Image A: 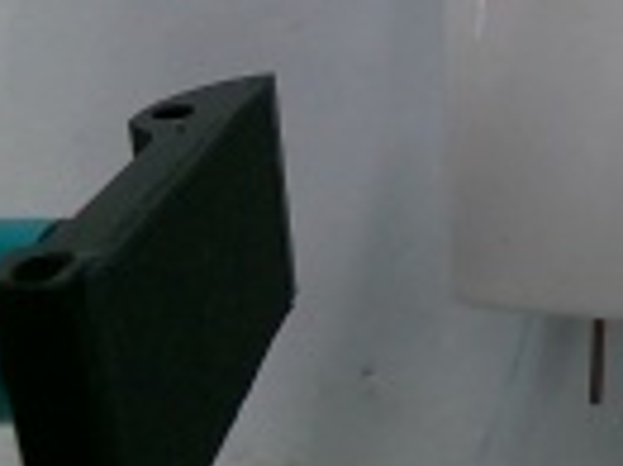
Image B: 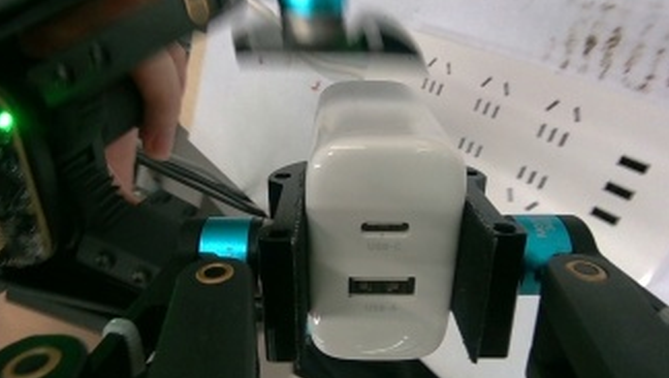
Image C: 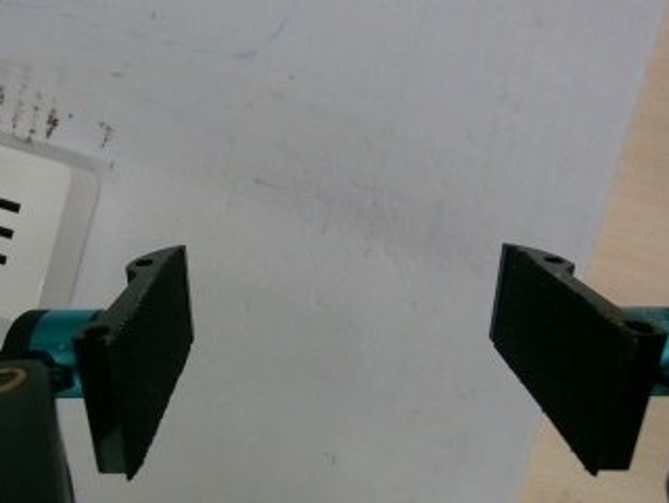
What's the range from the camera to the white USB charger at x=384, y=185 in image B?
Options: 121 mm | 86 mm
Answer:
86 mm
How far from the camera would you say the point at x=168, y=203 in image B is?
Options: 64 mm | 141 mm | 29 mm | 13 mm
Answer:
141 mm
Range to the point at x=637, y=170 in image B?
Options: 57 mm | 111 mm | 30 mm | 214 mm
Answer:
214 mm
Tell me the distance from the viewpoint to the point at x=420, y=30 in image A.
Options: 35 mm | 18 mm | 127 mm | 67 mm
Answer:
127 mm
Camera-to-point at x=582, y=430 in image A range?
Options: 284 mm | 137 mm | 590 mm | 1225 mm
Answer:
137 mm
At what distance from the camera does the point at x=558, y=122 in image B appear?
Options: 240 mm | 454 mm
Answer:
240 mm
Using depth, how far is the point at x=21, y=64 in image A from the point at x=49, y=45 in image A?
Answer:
5 mm
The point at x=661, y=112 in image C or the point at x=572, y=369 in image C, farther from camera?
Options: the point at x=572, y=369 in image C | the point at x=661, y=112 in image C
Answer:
the point at x=661, y=112 in image C
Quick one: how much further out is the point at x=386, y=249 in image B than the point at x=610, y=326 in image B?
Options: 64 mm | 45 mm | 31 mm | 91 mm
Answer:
31 mm
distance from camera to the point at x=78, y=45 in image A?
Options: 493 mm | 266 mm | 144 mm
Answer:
144 mm
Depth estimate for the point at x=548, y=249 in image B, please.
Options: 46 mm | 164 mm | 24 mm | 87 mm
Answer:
87 mm
